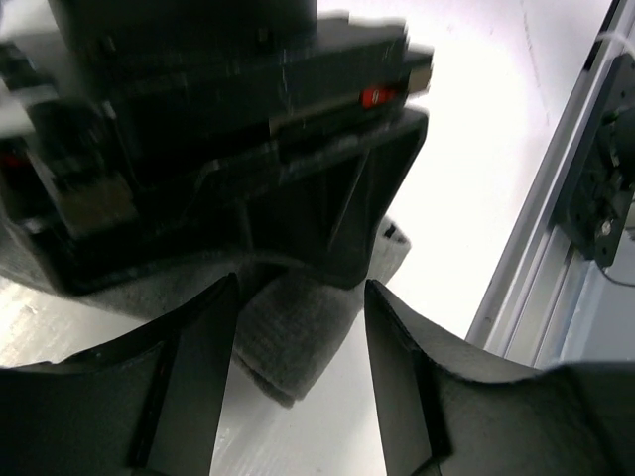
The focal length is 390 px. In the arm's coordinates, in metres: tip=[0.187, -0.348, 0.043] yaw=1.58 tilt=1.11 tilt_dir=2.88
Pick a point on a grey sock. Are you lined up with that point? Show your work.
Grey sock: pixel (298, 342)
Where the gripper would land if lowered vertically: (300, 286)
Error right in the picture ≈ 0.002 m
Error up in the picture ≈ -0.021 m
Picture right, in the arm's axes = (cos(yaw), sin(yaw)) = (cos(1.58), sin(1.58)) = (-0.009, 1.000)
Picture up, in the arm's axes = (-sin(yaw), cos(yaw)) = (-1.000, -0.009)
Move = error right × picture right + error up × picture up = 0.002 × (-0.009, 1.000) + (-0.021) × (-1.000, -0.009) = (0.021, 0.002) m
New position = tip + move = (0.187, -0.348) + (0.021, 0.002) = (0.208, -0.346) m
Length of the move = √(0.021² + 0.002²) = 0.021 m
Lined up (within 0.02 m)? 0.021 ≥ 0.02, so no
